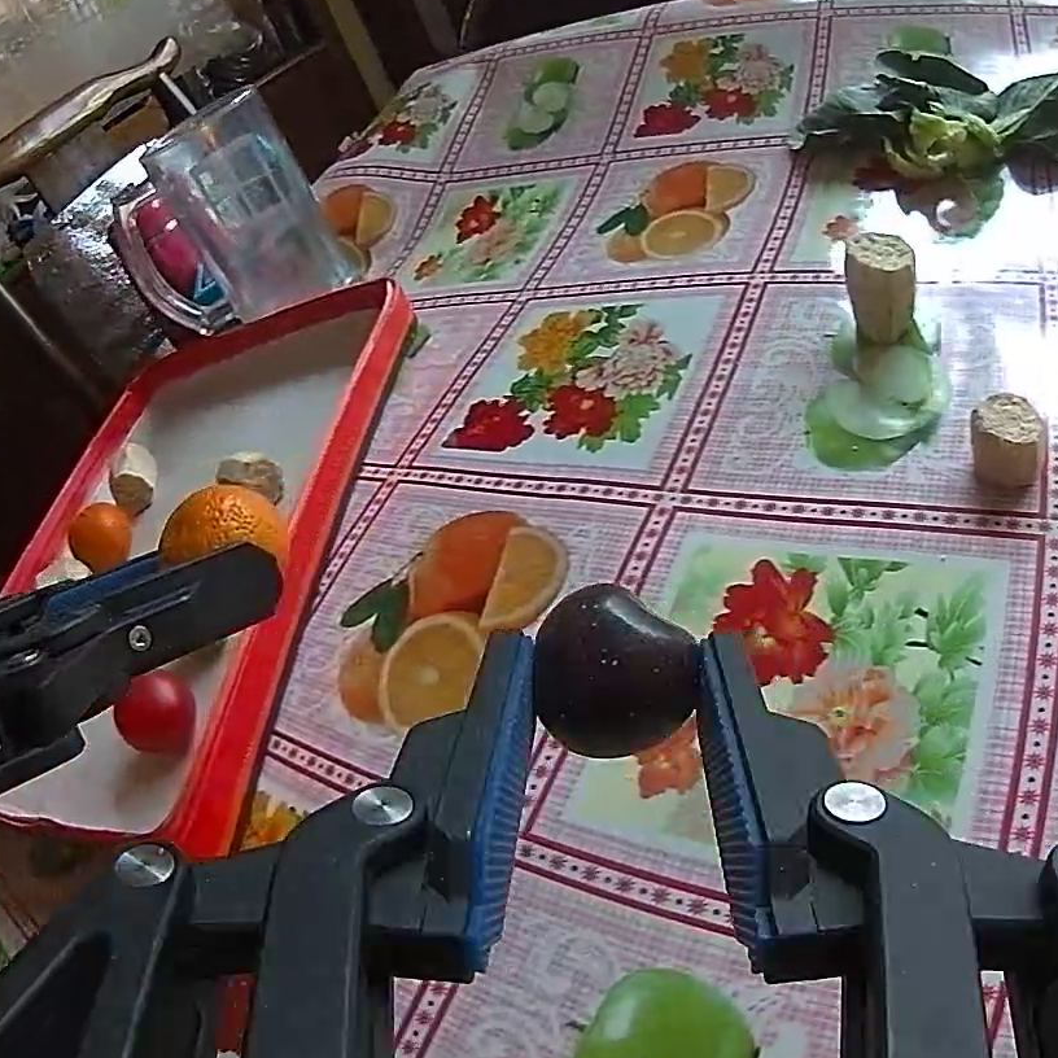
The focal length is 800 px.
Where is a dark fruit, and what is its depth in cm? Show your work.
Pixel: (613, 676)
Edge pixels: (612, 757), (618, 587)
Apparent size = sqrt((618 - 612)^2 + (757 - 587)^2) = 170 px
Actual size ≈ 2.7 cm
Depth = focal length * actual size / apparent size = 800 * 2.7 / 170 = 12.7 cm
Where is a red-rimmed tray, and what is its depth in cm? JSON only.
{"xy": [297, 383], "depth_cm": 41.2}
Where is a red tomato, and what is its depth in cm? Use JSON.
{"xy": [152, 711], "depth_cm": 23.6}
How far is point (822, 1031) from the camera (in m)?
0.13
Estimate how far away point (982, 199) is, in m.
0.33
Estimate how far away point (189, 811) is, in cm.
19.6
